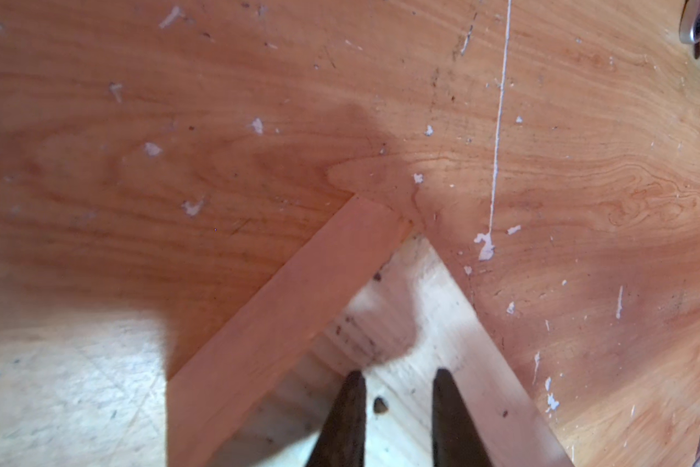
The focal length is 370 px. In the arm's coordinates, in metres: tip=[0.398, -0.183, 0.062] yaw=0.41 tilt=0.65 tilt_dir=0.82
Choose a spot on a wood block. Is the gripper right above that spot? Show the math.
Wood block: pixel (406, 329)
Spot straight below the gripper: (385, 377)
Gap right in the picture ≈ 0.007 m
Gap up in the picture ≈ 0.011 m
Picture right, in the arm's axes = (cos(yaw), sin(yaw)) = (cos(0.41), sin(0.41)) = (0.917, 0.399)
Picture up, in the arm's axes = (-sin(yaw), cos(yaw)) = (-0.399, 0.917)
Move = gap right * picture right + gap up * picture up = 0.007 * (0.917, 0.399) + 0.011 * (-0.399, 0.917) = (0.002, 0.013) m
New position = tip + move = (0.398, -0.183) + (0.002, 0.013) = (0.400, -0.170) m
Length of the move = sqrt(0.002^2 + 0.013^2) = 0.013 m
Lined up (within 0.02 m)? 0.013 < 0.02, so yes
